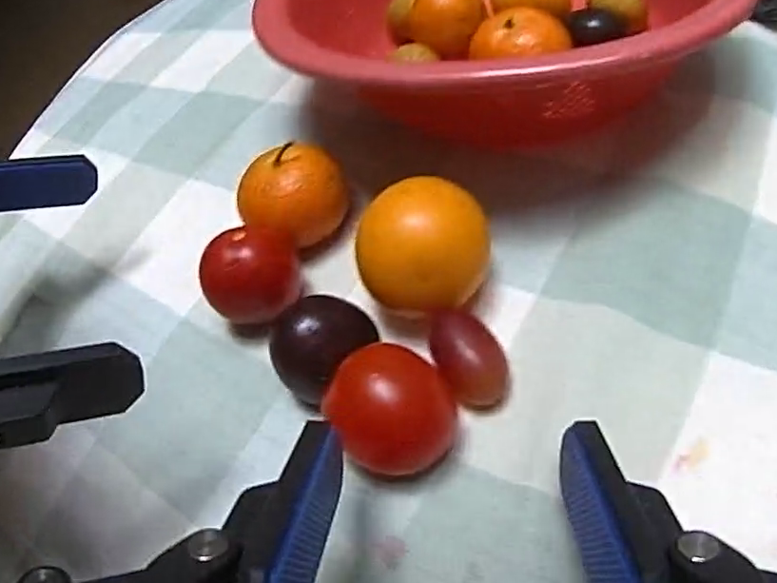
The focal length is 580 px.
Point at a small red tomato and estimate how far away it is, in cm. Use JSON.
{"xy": [389, 407], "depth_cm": 13.0}
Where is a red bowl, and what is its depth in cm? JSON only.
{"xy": [320, 11], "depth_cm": 22.4}
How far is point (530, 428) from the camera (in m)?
0.146
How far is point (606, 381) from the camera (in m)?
0.149
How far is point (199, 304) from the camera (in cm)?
19.2
